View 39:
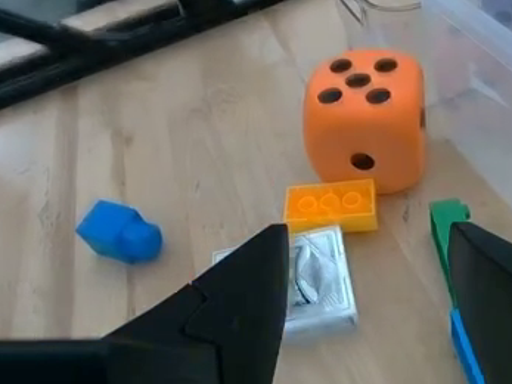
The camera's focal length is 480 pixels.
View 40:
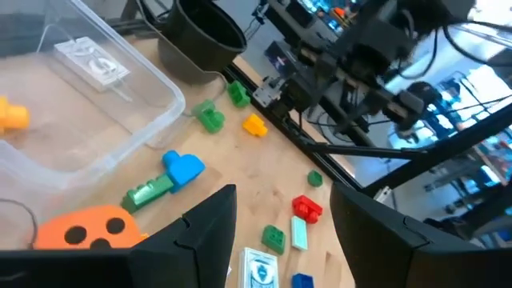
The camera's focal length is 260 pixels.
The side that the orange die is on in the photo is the left.
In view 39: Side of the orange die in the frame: right.
